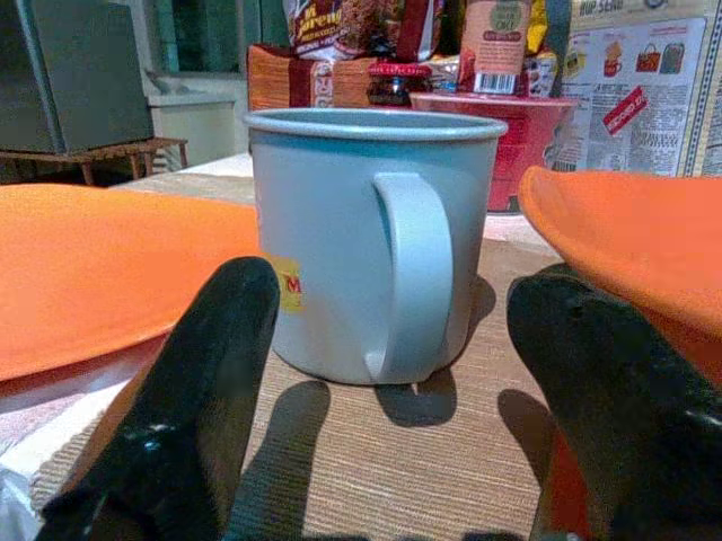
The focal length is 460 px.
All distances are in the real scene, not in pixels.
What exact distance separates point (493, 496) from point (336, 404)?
0.161ft

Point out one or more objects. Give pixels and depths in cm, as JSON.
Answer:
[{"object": "mug", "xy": [372, 241], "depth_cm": 11.8}]

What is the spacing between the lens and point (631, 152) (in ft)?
1.159

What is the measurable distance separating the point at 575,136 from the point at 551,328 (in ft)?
1.200

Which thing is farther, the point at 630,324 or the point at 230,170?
the point at 230,170

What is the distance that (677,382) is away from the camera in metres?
0.062

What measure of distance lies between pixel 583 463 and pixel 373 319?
6.1 centimetres

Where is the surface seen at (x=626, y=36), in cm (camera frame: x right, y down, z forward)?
(20.0, -17.0, 33.8)

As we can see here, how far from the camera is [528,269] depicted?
23.4 centimetres

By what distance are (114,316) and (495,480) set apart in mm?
140

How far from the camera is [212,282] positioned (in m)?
0.086

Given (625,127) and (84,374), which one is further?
(625,127)

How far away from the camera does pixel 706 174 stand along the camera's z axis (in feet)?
1.095

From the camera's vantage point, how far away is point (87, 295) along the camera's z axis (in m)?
0.188

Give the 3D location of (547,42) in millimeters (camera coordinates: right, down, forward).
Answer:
(185, -217, 443)

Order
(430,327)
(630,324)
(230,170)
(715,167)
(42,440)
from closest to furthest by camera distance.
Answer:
(630,324) < (430,327) < (42,440) < (715,167) < (230,170)

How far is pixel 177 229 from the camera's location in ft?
0.843

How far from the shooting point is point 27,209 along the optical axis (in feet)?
0.909
